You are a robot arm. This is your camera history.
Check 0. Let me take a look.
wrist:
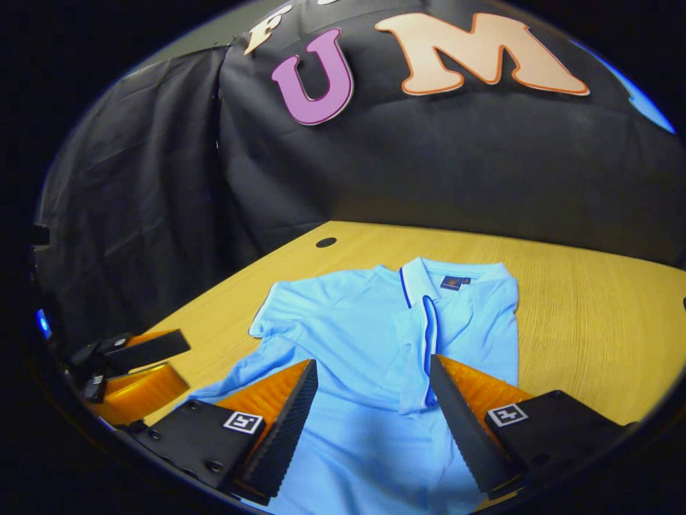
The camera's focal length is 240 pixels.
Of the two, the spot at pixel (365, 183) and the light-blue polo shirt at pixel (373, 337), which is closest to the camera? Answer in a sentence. The spot at pixel (365, 183) and the light-blue polo shirt at pixel (373, 337) differ in depth, and the closer of them is the light-blue polo shirt at pixel (373, 337).
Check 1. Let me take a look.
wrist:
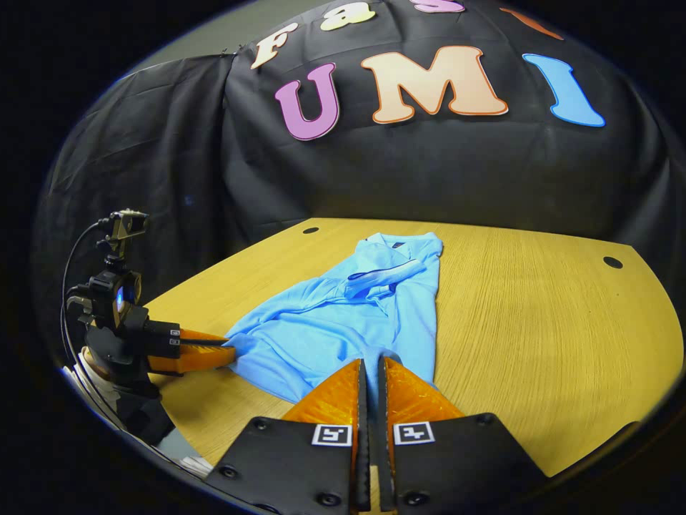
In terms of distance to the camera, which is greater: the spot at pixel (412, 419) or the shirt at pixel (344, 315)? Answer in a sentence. Comparing how far the spot at pixel (412, 419) and the shirt at pixel (344, 315) are from the camera, the farther is the shirt at pixel (344, 315).
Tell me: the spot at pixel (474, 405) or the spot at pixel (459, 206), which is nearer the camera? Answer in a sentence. For the spot at pixel (474, 405) versus the spot at pixel (459, 206), closer to the camera is the spot at pixel (474, 405).
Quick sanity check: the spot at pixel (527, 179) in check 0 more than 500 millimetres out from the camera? nope
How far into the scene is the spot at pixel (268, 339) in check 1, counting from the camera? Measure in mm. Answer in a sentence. Measured from the camera, the spot at pixel (268, 339) in check 1 is 294 millimetres away.
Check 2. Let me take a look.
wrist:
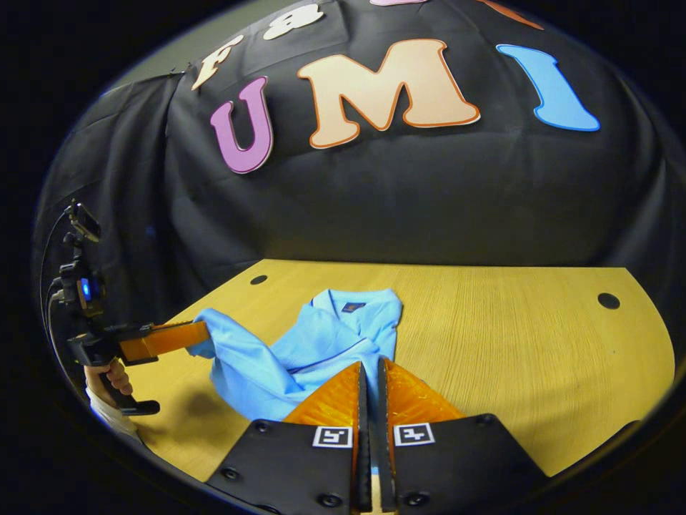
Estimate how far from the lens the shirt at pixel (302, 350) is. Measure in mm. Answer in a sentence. The shirt at pixel (302, 350) has a depth from the camera of 330 millimetres.
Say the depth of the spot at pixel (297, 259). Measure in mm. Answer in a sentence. The spot at pixel (297, 259) lies at roughly 693 millimetres from the camera.
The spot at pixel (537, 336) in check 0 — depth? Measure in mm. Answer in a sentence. The picture puts the spot at pixel (537, 336) in check 0 at a depth of 177 millimetres.
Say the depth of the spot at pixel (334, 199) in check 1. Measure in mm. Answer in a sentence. The spot at pixel (334, 199) in check 1 appears at a camera distance of 783 millimetres.
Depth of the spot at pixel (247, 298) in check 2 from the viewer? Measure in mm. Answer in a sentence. Along the camera's viewing axis, the spot at pixel (247, 298) in check 2 is 559 millimetres out.
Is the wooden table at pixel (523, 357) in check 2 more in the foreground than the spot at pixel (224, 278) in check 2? yep
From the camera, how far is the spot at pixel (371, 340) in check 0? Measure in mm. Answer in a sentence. The distance from the camera to the spot at pixel (371, 340) in check 0 is 257 millimetres.
